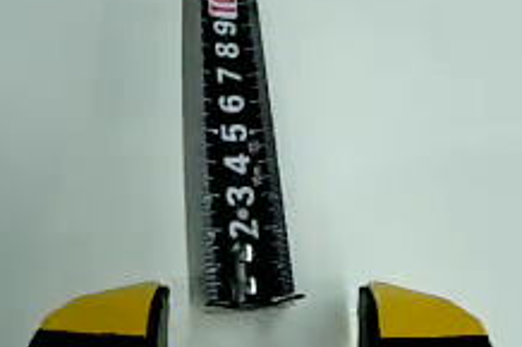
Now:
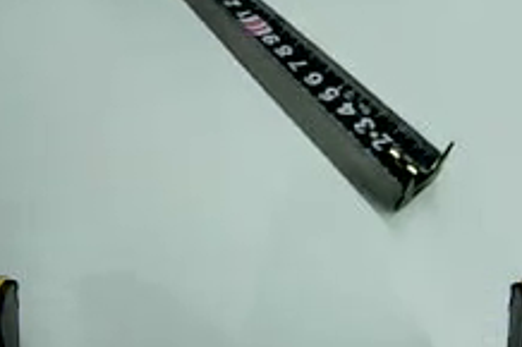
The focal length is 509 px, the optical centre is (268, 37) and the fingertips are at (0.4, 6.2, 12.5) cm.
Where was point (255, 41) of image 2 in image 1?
[202, 21]
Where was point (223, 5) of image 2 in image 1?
out of view
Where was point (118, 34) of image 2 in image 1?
out of view
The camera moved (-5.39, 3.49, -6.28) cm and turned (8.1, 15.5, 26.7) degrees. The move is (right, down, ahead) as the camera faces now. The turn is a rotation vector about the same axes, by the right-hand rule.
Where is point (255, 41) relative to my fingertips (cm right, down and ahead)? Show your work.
Match in image 1: (202, 21)
Lens distortion: small
Corrected for the turn = (202, 21) rotated by (-8.1, -15.5, -26.7) degrees = (74, 160)
Shift in x = 74 − 255 = -181 px
Pixels from centre = 74 − 268 = -194 px
Depth = (focal length × move right − pixels from centre × move ahead) / shift = (509 × (-5.39) − (-194) × (-6.28)) / (-181) = (-2743.51 − 1218.32) / (-181) = -3961.83 / (-181) = 21.9 cm
Right of the camera = (x − centre x) × depth / focal length = (255 − 268) × 21.9 / 509 = -0.6 cm
Down from the camera = (y − centre y) × depth / focal length = (41 − 37) × 21.9 / 509 = 0.2 cm
From the fingertips = (right, down, depth) − fingertips = (-0.6, 0.2, 21.9) − (0.4, 6.2, 12.5) = (-1.0, -6.0, 9.4) cm
Is that point where the fingertips would close? no
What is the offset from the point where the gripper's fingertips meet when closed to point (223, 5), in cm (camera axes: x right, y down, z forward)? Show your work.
Match in image 1: out of view, so can't triangulate
Depth by eye ≈ 23.7 cm
Right of the camera = (x − centre x) × depth / focal length = (223 − 268) × 23.7 / 509 = -2.1 cm
Down from the camera = (y − centre y) × depth / focal length = (5 − 37) × 23.7 / 509 = -1.5 cm
From the fingertips = (right, down, depth) − fingertips = (-2.1, -1.5, 23.7) − (0.4, 6.2, 12.5) = (-2.5, -7.7, 11.2) cm
Is that point where the fingertips would close? no
